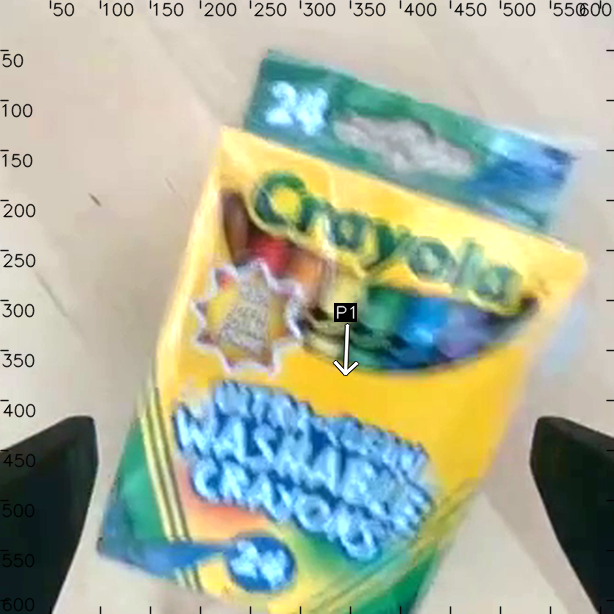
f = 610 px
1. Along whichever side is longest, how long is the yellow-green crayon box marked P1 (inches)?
4.4
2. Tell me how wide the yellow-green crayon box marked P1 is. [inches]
2.7
